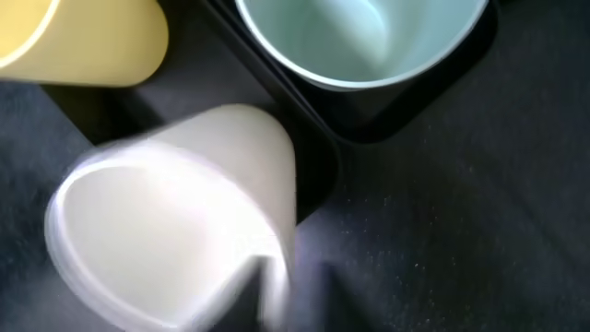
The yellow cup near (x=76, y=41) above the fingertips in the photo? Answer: yes
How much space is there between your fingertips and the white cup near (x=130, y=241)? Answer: approx. 6.3 cm
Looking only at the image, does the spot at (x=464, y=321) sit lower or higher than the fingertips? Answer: lower
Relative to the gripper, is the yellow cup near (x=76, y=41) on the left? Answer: yes
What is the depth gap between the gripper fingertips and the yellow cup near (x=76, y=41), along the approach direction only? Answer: approx. 4.4 cm
